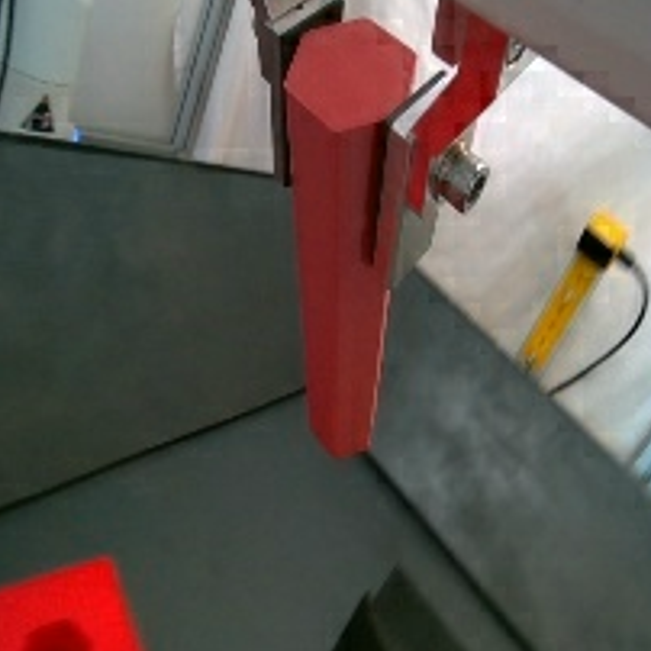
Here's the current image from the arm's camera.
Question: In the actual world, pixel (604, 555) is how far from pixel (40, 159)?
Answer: 25.4 inches

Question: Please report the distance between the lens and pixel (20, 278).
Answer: 15.0 inches

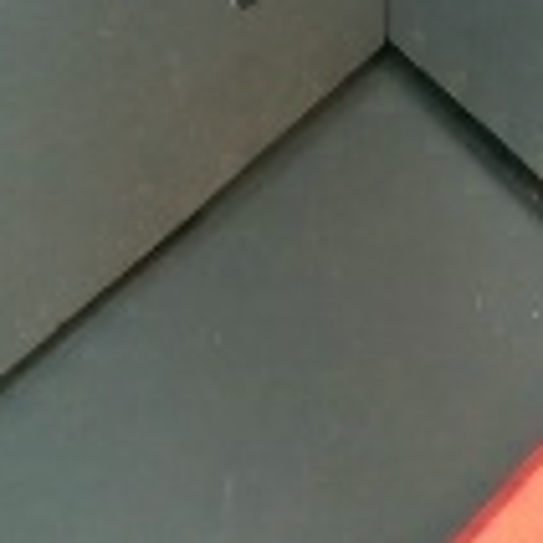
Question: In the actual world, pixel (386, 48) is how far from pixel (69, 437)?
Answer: 8.4 inches

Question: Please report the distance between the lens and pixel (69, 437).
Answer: 12.9 inches

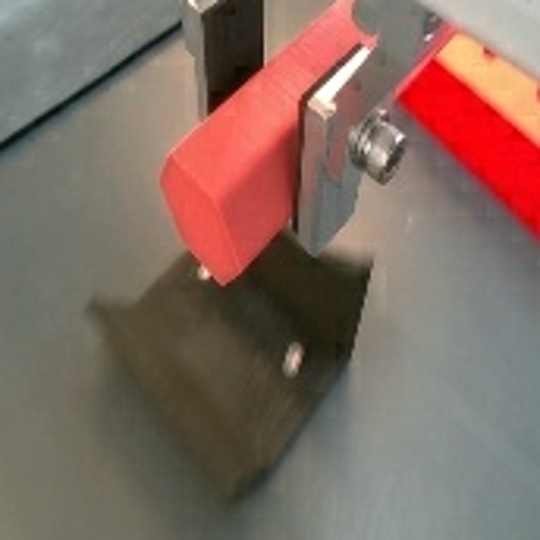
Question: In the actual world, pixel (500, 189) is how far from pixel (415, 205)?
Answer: 2.5 inches

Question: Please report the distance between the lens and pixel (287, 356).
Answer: 11.7 inches

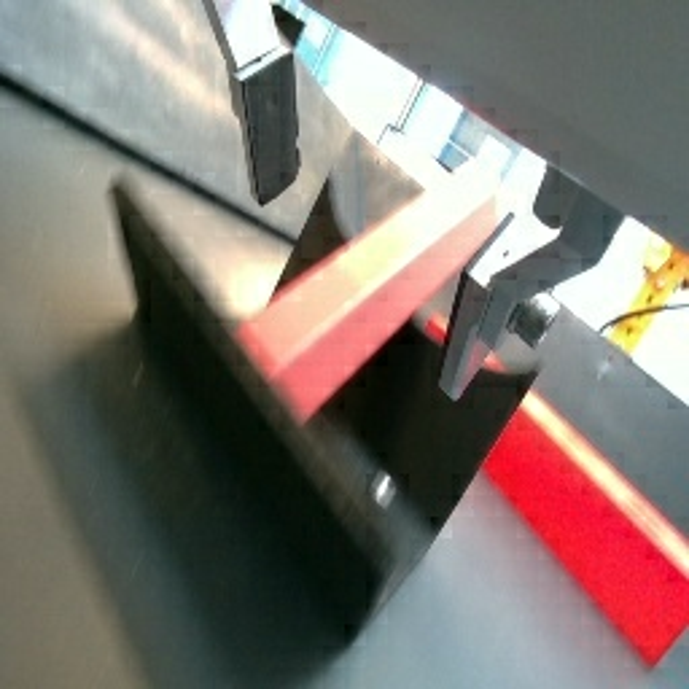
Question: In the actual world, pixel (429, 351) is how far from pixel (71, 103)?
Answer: 10.1 inches

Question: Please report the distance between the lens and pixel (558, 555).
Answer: 11.5 inches

